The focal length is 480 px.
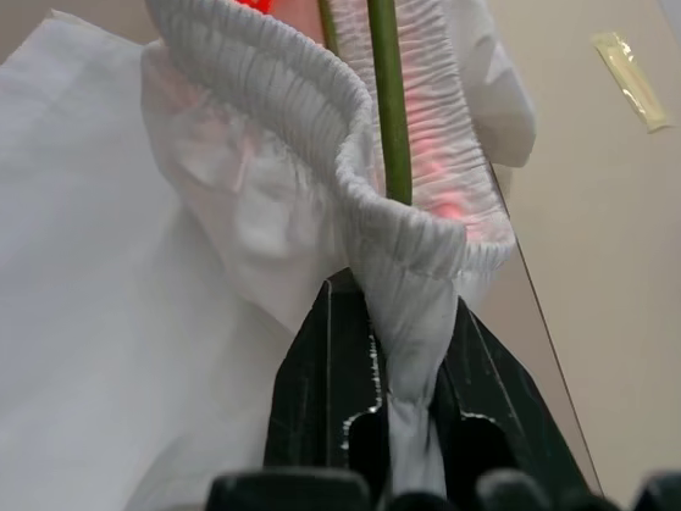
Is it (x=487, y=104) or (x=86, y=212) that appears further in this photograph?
(x=487, y=104)

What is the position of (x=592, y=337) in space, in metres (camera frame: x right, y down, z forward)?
(0.182, 0.059, 0.345)

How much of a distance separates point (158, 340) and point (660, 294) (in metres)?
0.394

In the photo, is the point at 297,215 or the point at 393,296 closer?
the point at 393,296

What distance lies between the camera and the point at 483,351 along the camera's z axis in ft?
0.211

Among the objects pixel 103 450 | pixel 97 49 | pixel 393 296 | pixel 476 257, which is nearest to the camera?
pixel 393 296

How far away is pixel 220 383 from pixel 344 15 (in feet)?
0.549

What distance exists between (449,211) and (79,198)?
0.622 feet

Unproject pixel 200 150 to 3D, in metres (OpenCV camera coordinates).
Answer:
(-0.035, -0.026, 0.121)

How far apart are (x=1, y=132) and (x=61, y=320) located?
3.70 inches

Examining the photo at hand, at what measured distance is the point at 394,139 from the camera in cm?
8.5

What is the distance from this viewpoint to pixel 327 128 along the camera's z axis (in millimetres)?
92

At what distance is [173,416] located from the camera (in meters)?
0.210

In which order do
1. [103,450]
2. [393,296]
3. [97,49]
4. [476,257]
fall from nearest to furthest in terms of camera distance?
[393,296] → [476,257] → [103,450] → [97,49]

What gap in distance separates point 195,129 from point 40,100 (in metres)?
0.168

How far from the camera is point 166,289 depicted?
230mm

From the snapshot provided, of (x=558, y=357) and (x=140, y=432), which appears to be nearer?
(x=140, y=432)

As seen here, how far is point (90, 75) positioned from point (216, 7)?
0.205m

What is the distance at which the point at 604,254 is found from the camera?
38.5 centimetres

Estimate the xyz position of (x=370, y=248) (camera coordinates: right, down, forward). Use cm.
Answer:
(0.4, -0.1, 6.3)

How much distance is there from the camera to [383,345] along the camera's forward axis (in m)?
0.065

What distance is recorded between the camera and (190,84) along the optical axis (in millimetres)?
111

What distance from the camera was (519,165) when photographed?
341 mm
